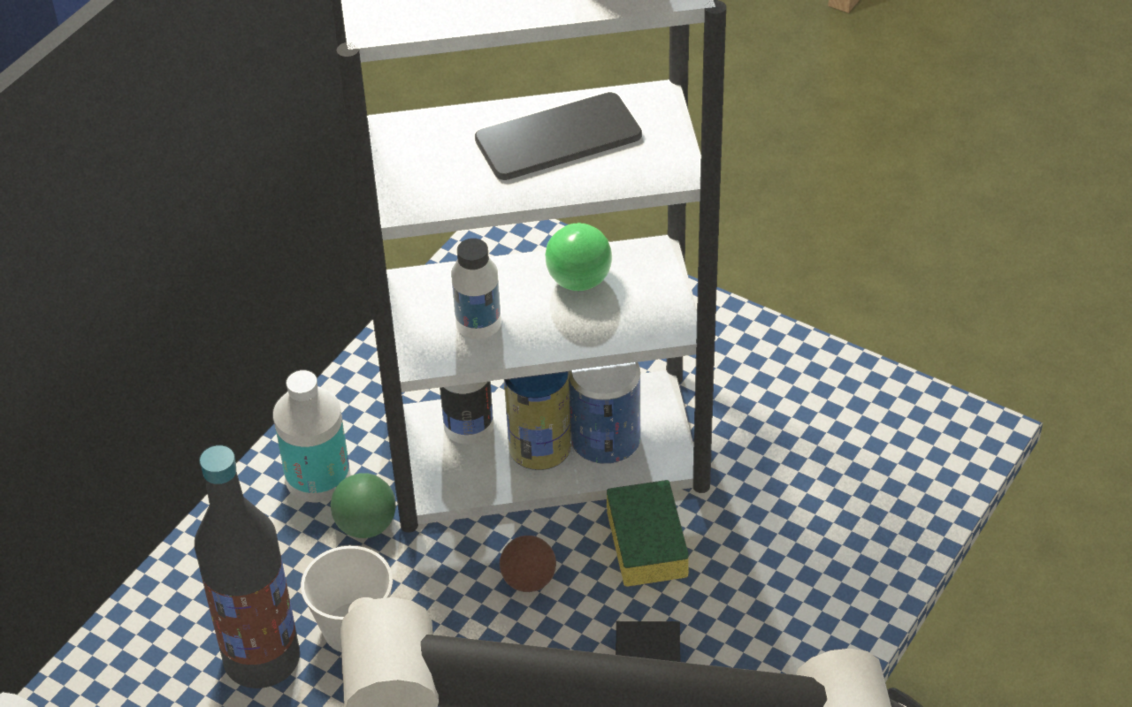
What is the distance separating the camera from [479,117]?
6.632 feet

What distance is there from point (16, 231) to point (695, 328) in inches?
27.23

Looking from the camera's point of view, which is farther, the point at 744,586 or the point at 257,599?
the point at 744,586

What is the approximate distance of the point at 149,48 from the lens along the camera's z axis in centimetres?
225.2

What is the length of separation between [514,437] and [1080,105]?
1.743 metres

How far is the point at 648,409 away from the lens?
231.1 cm

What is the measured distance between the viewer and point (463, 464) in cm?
226.6

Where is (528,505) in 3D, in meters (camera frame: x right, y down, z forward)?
(-0.039, 0.157, 2.236)

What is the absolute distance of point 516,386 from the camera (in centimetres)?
217.5

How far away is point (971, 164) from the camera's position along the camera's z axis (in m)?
3.533

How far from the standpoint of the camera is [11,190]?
7.045 ft

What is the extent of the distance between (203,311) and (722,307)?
0.611m

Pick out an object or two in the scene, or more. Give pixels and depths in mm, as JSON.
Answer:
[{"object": "ball", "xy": [363, 505], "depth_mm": 2175}, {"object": "bottle", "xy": [310, 438], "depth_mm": 2182}]

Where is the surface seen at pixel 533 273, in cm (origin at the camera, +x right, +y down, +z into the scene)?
(-3.2, -8.0, 216.7)

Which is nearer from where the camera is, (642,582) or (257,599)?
(257,599)

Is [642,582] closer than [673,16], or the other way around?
[673,16]

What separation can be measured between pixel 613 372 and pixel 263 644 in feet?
1.473

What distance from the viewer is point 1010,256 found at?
338.5 cm
